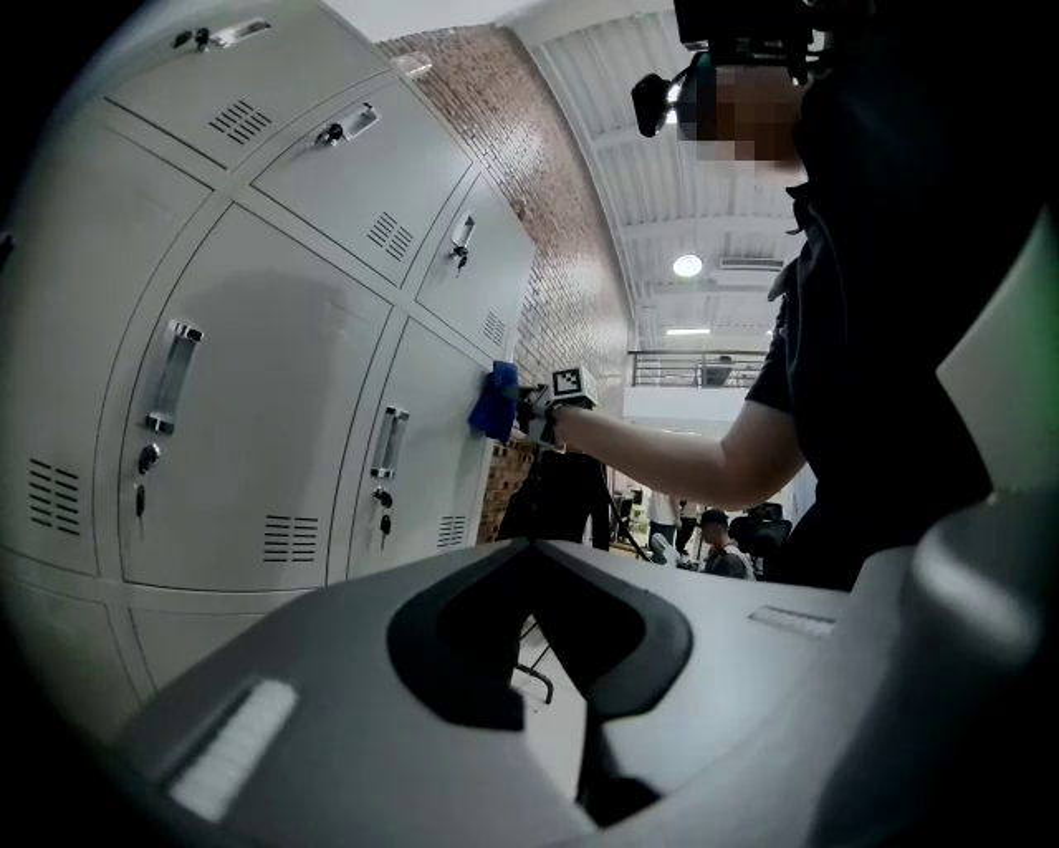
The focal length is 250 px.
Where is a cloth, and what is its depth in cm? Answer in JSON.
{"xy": [493, 403], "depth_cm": 53.9}
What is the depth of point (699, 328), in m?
5.249
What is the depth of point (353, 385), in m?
0.298
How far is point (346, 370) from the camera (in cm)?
28.8
